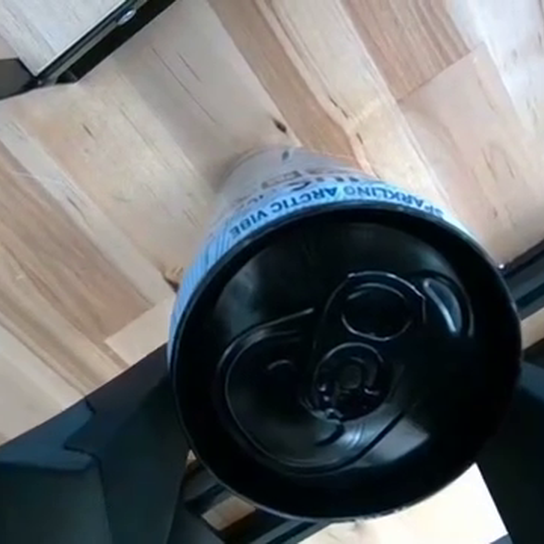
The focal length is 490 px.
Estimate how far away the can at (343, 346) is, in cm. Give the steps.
Actual size ≈ 5.7 cm
Edge pixels: (274, 511), (408, 192)
Size in pixels = √((408 - 274)² + (511 - 192)²) = 346 px
Distance from the camera = focal length · actual size / size in pixels = 490 · 5.7 / 346 = 8.1 cm
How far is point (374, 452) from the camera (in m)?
0.09
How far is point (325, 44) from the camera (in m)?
0.20
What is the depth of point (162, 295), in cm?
23.7
